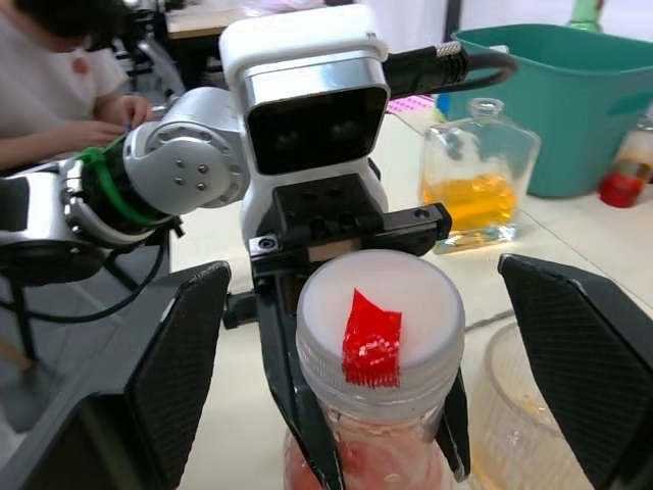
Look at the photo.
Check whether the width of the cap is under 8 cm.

Yes

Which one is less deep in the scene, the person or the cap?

The cap

